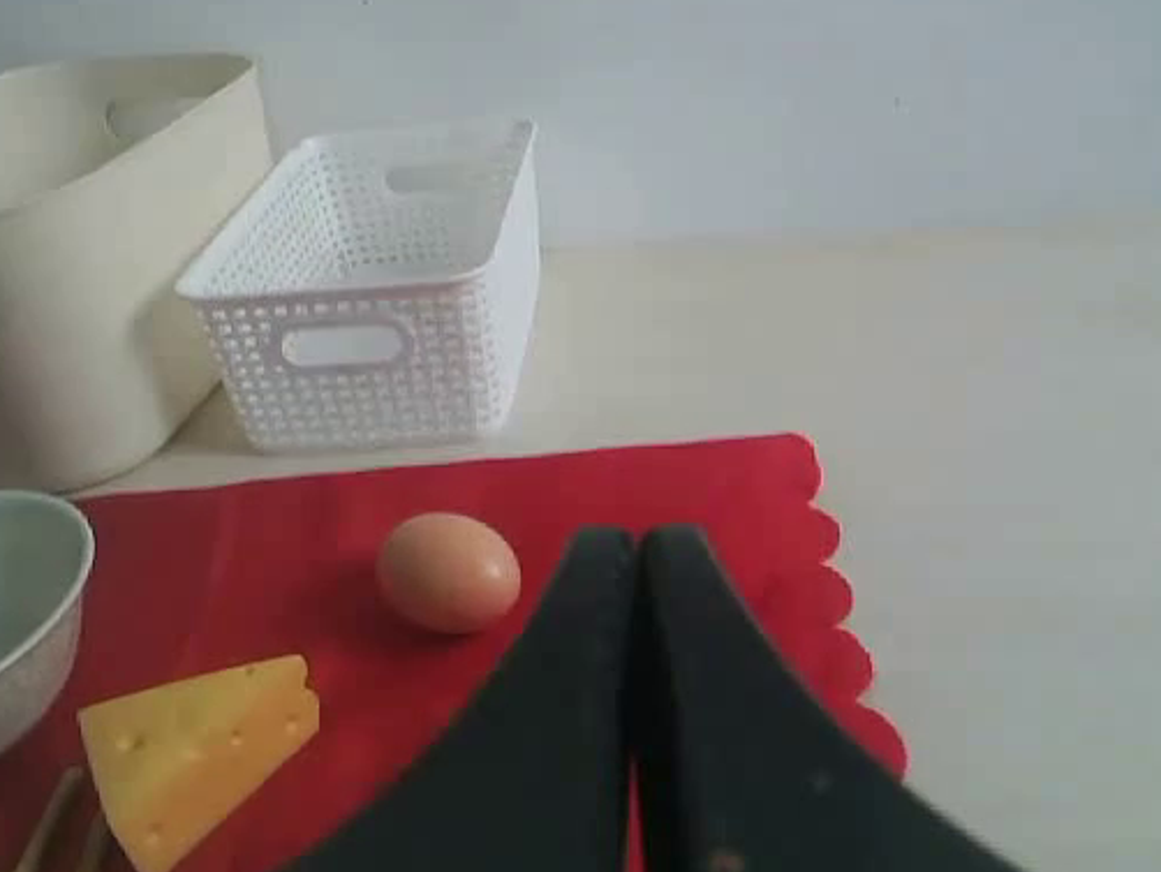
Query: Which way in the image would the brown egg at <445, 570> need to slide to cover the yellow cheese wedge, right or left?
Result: left
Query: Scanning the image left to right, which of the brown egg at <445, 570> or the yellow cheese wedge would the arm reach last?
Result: the brown egg
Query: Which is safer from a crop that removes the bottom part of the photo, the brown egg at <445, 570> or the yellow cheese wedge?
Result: the brown egg
